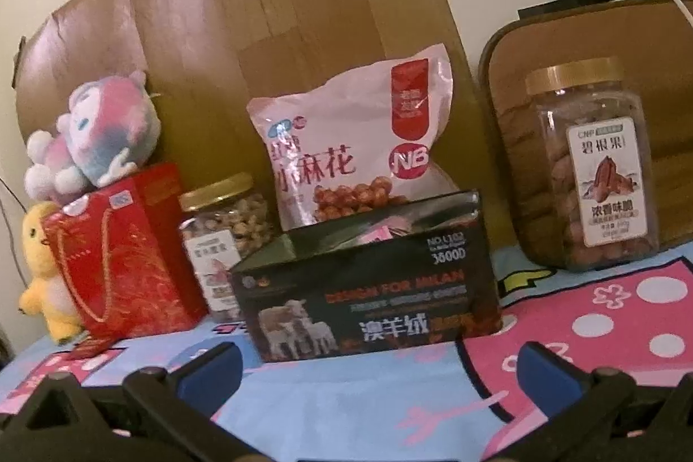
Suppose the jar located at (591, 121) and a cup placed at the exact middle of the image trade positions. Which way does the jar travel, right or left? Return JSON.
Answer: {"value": "left"}
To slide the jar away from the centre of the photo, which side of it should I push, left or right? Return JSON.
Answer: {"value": "left"}
